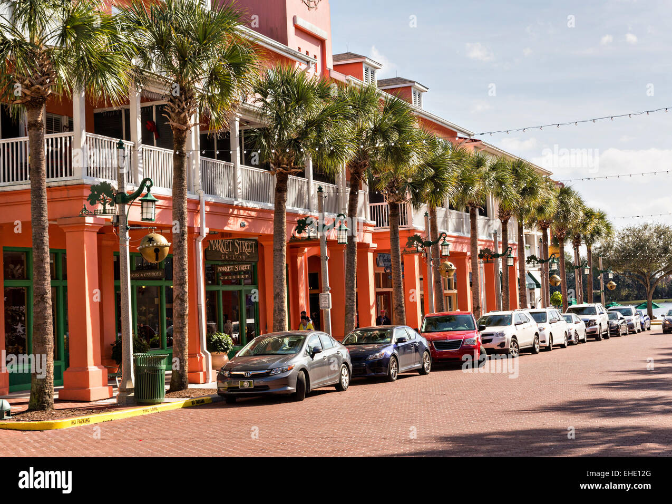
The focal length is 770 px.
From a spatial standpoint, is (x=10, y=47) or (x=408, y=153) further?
(x=408, y=153)

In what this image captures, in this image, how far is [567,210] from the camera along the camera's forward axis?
164 feet

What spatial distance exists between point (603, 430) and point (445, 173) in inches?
747

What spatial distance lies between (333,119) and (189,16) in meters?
5.79

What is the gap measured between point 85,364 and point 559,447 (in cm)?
1208

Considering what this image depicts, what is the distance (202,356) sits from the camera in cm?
2154

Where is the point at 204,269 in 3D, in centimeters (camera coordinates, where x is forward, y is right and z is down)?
(2641, -452, 59)

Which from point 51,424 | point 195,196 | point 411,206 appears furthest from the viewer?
point 411,206

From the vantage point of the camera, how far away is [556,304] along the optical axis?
243 feet

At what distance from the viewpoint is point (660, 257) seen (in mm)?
73366

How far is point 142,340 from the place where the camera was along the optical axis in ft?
75.5

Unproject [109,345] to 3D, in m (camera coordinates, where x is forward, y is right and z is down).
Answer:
(22.50, -6.63, 2.74)

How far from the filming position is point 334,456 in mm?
9641

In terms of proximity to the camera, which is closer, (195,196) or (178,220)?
(178,220)

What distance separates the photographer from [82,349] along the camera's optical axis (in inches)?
706

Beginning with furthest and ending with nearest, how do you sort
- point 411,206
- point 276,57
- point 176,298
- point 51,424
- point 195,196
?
1. point 411,206
2. point 276,57
3. point 195,196
4. point 176,298
5. point 51,424

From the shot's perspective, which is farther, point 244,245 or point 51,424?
point 244,245

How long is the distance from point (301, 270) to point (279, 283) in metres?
7.12

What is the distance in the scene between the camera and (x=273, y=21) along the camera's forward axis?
29855 mm

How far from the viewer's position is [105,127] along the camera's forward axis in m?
22.5

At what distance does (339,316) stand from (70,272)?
1314cm

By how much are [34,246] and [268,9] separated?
17.6 m

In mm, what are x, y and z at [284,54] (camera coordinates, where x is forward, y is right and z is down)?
(26059, -1737, -6722)
